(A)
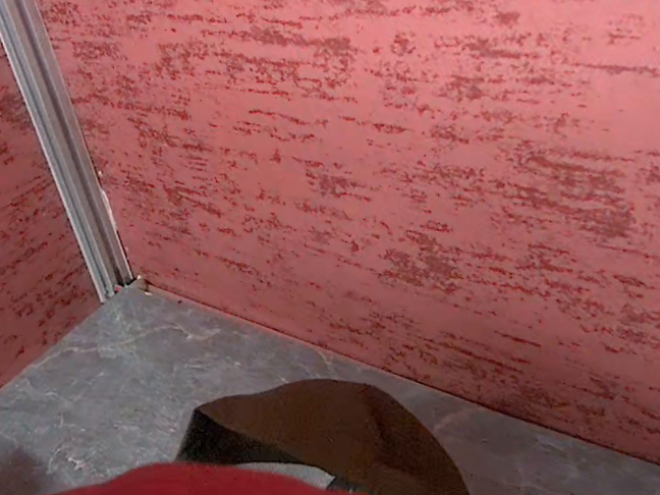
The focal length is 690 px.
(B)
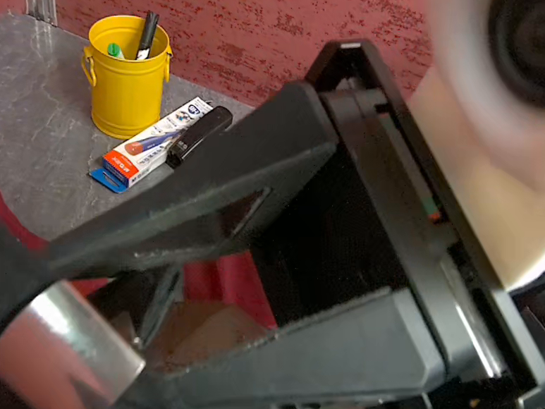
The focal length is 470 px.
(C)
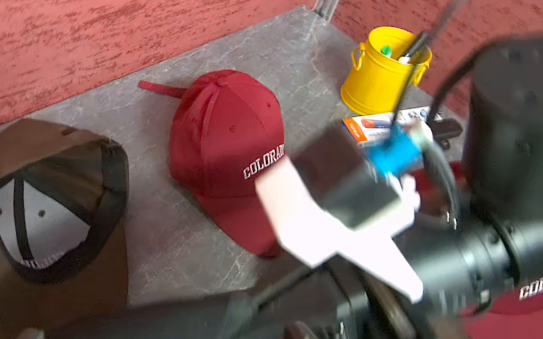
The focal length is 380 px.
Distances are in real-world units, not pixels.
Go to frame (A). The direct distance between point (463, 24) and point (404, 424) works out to 9 inches.
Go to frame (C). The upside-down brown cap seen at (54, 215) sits 18 inches from the camera.
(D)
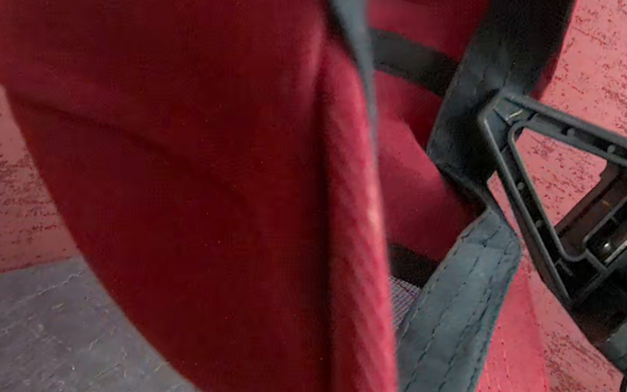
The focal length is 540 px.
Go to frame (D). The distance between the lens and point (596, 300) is 8 inches.
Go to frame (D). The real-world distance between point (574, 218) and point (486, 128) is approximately 2 inches.
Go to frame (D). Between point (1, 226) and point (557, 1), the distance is 22 inches.
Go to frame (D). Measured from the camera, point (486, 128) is 8 inches away.
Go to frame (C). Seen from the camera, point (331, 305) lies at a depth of 9 inches.
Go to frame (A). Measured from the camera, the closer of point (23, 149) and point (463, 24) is point (463, 24).
